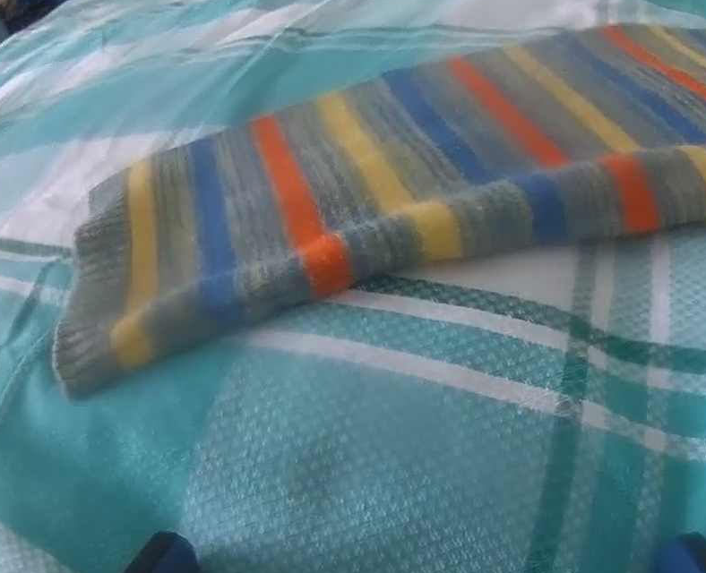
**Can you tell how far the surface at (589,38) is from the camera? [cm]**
about 21.7 centimetres

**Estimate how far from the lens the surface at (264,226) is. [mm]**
about 165 millimetres

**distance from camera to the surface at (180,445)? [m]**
about 0.113 metres

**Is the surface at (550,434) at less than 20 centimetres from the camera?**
yes

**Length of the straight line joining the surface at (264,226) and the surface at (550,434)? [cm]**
about 10.3 centimetres

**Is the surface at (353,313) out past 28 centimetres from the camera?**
no

